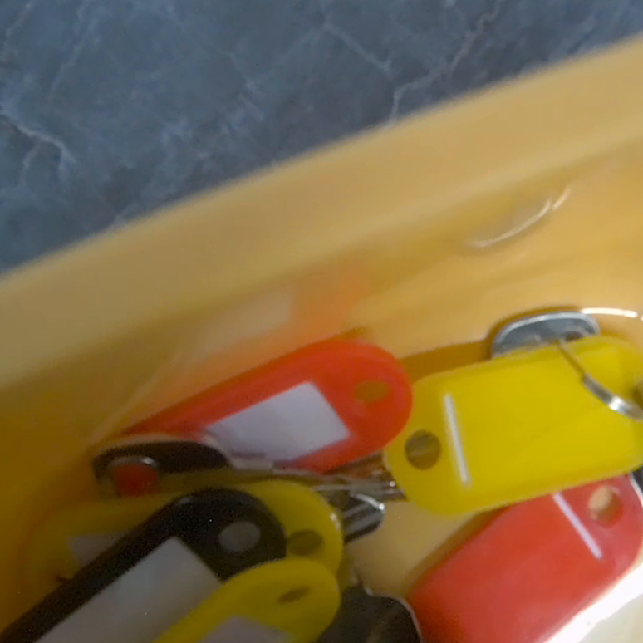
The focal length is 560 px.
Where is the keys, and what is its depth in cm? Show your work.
Position in the image: (526, 429)
Edges: (508, 353), (546, 494)
Apparent size = √((546 - 508)² + (494 - 353)²) = 146 px
Physical size ≈ 2.3 cm
Depth = focal length × physical size / apparent size = 560 × 2.3 / 146 = 8.8 cm
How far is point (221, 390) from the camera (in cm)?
8.7
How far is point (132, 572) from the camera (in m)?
0.083
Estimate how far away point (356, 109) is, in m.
0.096
